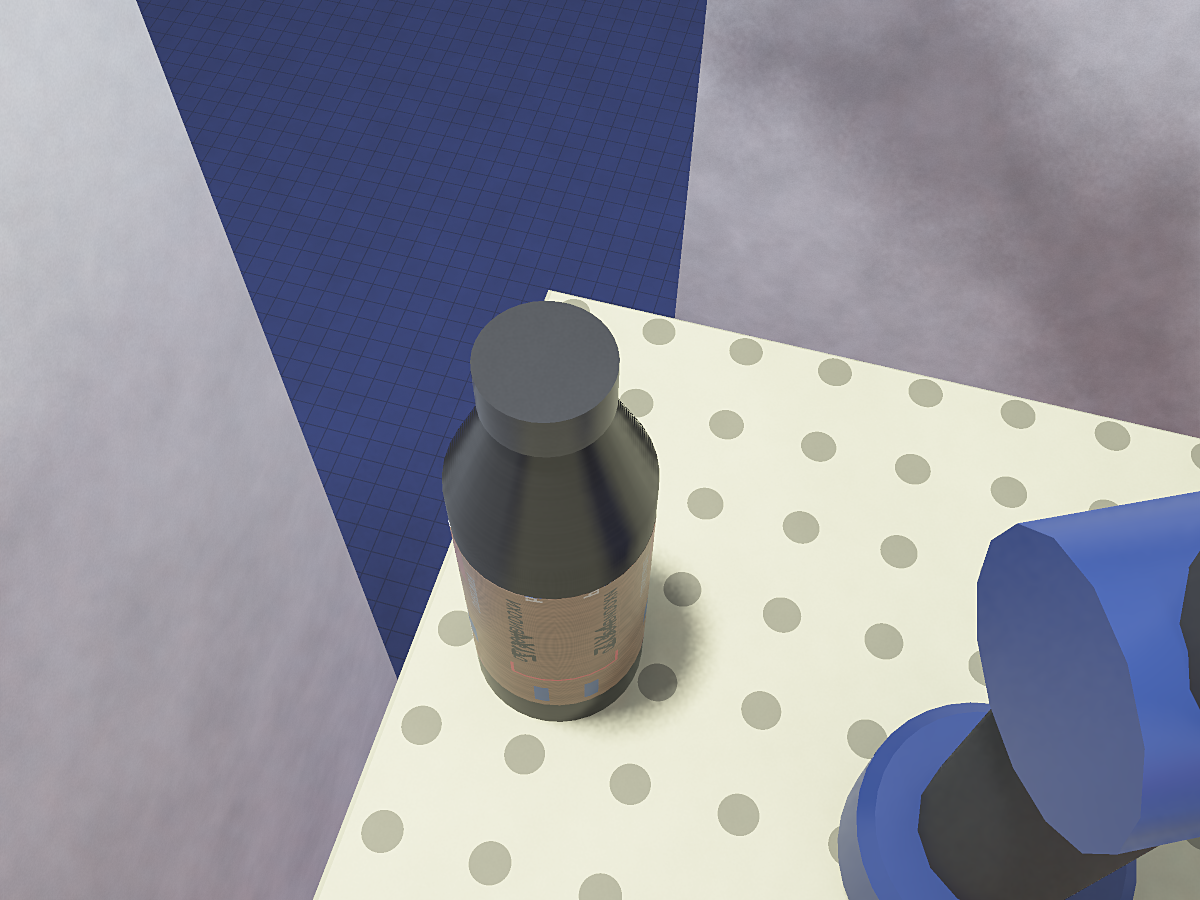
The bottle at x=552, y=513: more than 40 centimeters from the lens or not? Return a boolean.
false

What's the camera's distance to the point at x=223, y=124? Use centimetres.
175

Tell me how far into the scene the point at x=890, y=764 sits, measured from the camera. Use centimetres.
31

